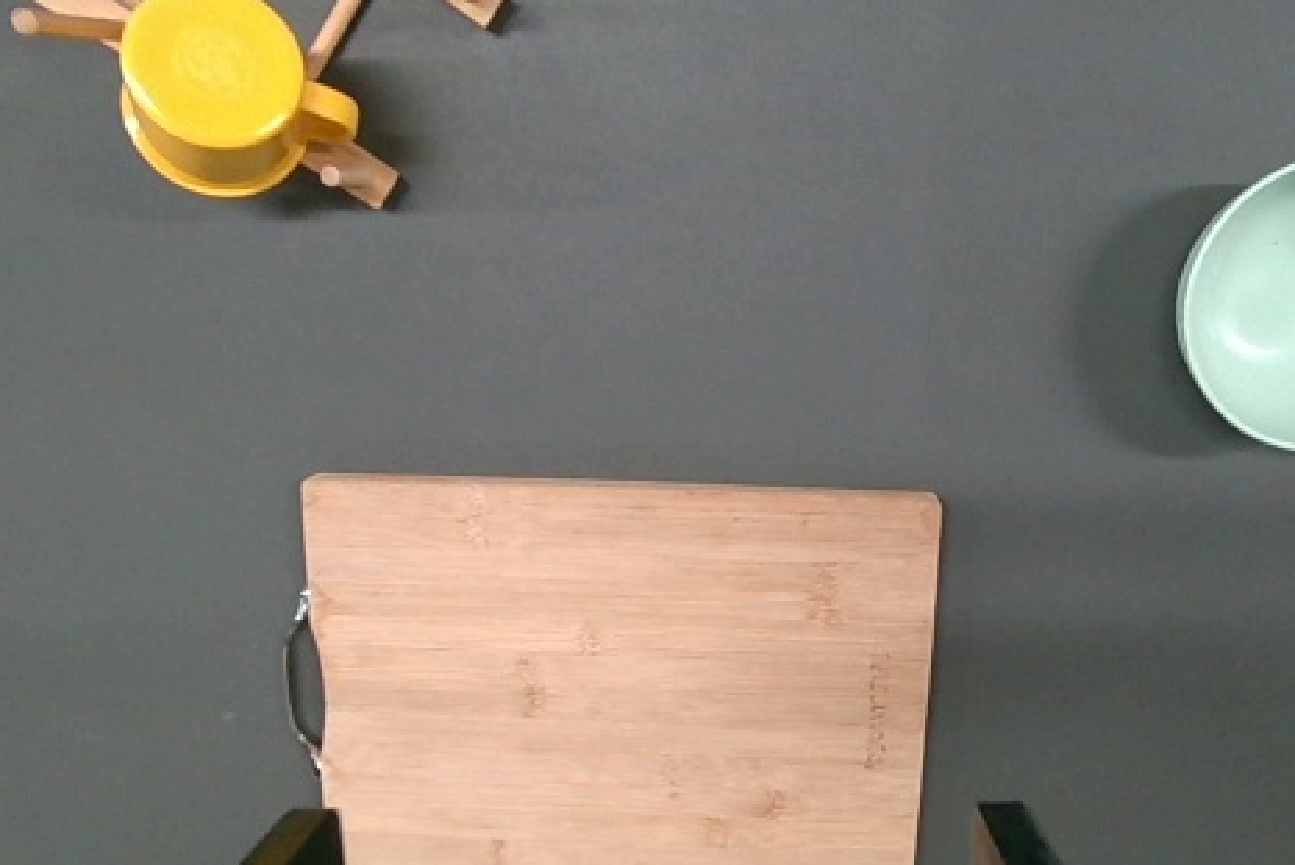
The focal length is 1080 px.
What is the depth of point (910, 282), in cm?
53.7
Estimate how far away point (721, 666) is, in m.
0.573
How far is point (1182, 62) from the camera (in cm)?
51.0
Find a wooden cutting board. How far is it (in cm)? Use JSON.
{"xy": [607, 691], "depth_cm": 57.8}
